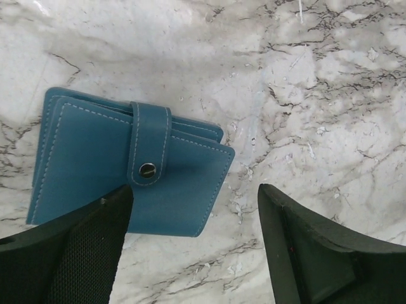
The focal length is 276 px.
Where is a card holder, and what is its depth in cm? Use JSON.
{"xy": [127, 168], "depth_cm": 15.1}
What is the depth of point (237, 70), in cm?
17.4
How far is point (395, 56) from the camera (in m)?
0.217
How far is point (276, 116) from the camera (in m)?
0.198
